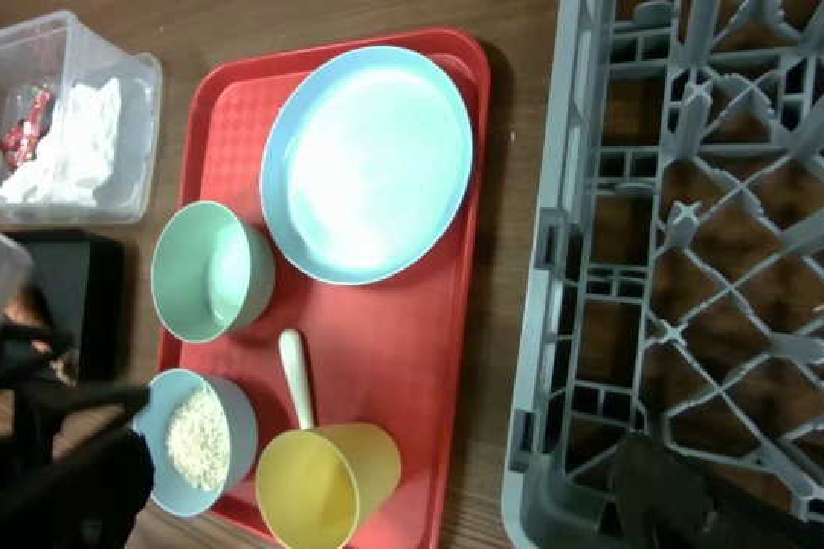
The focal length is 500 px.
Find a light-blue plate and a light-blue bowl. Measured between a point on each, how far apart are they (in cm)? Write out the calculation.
Light-blue plate: at (368, 151), depth ~ 39.1 cm
Light-blue bowl: at (180, 497), depth ~ 42.6 cm
Gap across the image ~ 33.4 cm
Depth gap = 42.6 - 39.1 = 3.5 cm
Distance = sqrt(gap across the image**2 + depth gap**2) = sqrt(33.4**2 + 3.5**2) = 33.6 cm
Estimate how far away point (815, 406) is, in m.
0.25
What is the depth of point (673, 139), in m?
0.27
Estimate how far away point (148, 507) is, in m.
0.49
